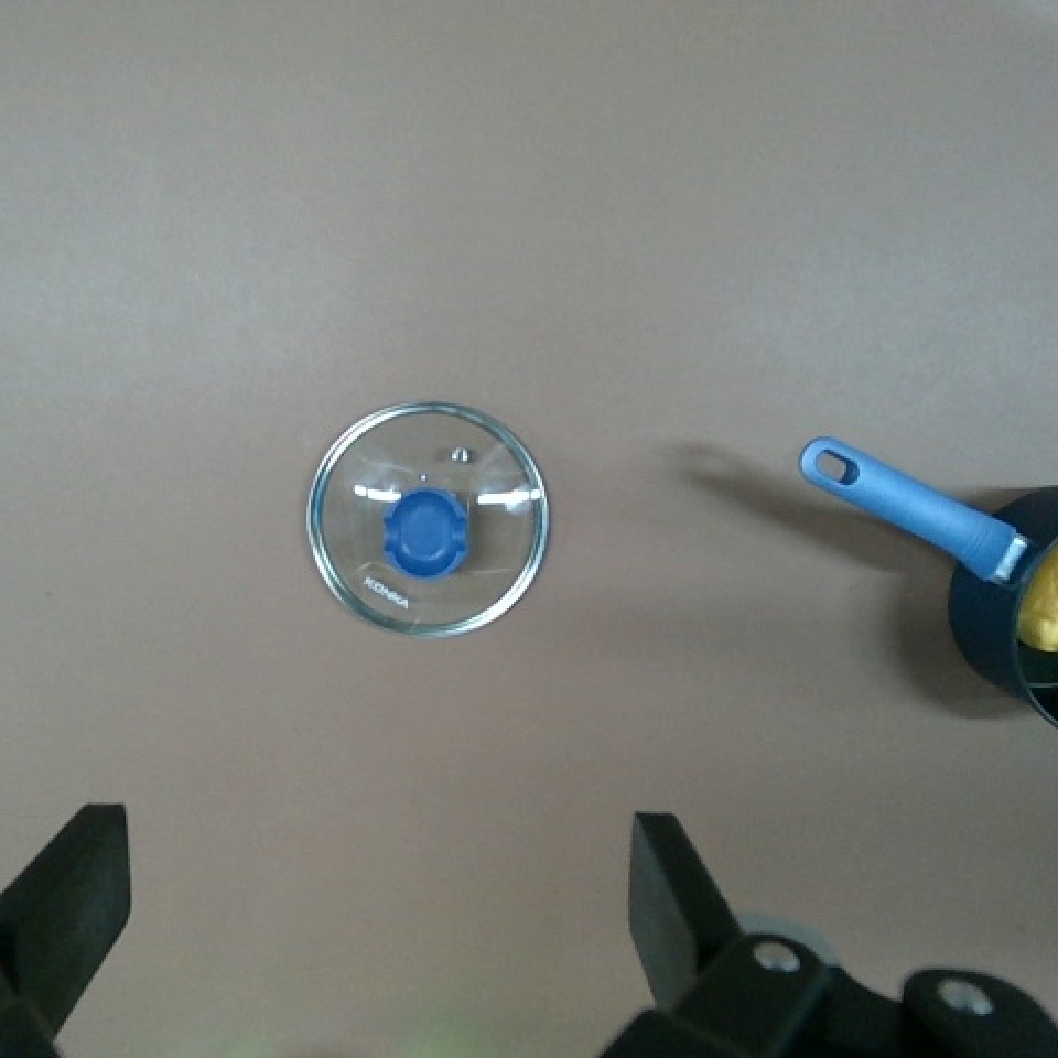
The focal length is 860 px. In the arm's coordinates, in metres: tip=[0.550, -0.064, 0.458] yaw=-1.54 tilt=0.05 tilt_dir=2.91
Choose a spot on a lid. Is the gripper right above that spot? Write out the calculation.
Lid: pixel (430, 512)
Spot straight below the gripper: (427, 549)
Gap right in the image ≈ 0.003 m
Gap up in the image ≈ 0.024 m
Image right, in the arm's axes = (cos(yaw), sin(yaw)) = (cos(-1.54), sin(-1.54)) = (0.031, -1.000)
Image up, in the arm's axes = (-sin(yaw), cos(yaw)) = (1.000, 0.031)
Move = gap right × image right + gap up × image up = 0.003 × (0.031, -1.000) + 0.024 × (1.000, 0.031) = (0.024, -0.002) m
Target = tip + move = (0.550, -0.064) + (0.024, -0.002) = (0.574, -0.066) m
Length of the move = √(0.024² + (-0.002)²) = 0.024 m
Lined up (within 0.02 m)? 0.024 ≥ 0.02, so no
